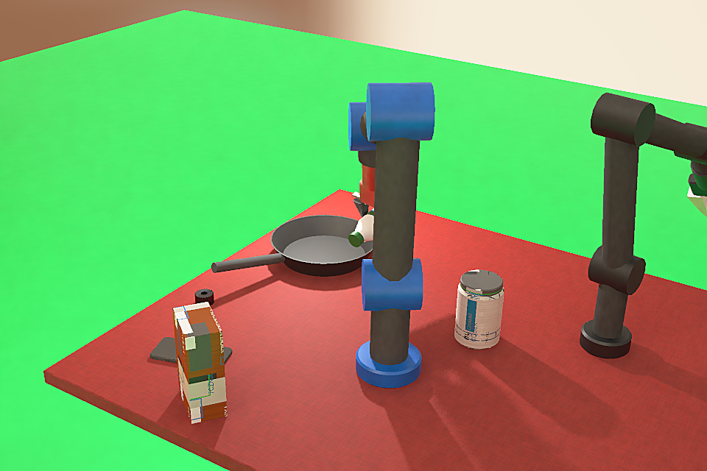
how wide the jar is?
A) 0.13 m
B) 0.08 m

B)

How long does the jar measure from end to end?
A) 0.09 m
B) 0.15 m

B)

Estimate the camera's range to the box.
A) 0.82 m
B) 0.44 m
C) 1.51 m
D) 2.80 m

C)

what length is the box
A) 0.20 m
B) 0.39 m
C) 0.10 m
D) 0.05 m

A)

